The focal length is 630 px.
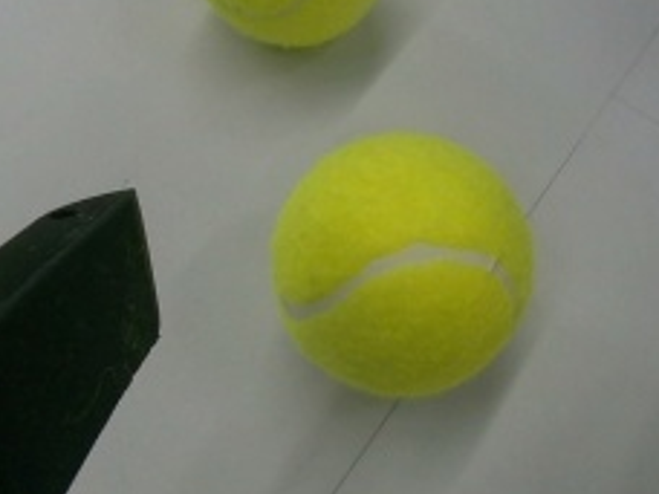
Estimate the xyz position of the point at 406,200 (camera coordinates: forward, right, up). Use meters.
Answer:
(0.134, 0.017, 0.010)

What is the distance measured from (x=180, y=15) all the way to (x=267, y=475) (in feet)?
0.547

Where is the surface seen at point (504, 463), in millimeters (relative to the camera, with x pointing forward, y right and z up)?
(172, 50, -62)

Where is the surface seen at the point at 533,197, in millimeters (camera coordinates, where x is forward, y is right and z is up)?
(206, 69, 17)

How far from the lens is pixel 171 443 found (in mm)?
179

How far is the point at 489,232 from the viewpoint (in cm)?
13.6

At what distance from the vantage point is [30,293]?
7.2 cm

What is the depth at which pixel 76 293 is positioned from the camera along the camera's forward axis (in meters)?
0.080

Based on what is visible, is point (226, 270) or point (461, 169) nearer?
point (461, 169)

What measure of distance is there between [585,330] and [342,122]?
0.107 m

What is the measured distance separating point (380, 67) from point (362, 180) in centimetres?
10.4

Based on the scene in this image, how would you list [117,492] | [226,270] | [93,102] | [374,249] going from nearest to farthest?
1. [374,249]
2. [117,492]
3. [226,270]
4. [93,102]

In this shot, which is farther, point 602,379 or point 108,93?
point 108,93

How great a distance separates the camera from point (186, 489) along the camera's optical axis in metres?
0.174

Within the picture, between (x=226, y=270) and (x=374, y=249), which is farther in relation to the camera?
(x=226, y=270)

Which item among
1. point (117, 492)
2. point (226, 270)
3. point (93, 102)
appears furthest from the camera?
point (93, 102)

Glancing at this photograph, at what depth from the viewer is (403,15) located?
0.783ft

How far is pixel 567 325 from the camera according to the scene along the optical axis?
18.8cm

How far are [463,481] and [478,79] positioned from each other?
140 mm

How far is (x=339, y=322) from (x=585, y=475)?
0.301 feet

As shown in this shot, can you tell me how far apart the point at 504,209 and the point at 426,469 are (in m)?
0.079

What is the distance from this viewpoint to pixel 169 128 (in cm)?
22.1

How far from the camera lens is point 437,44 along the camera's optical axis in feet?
0.764
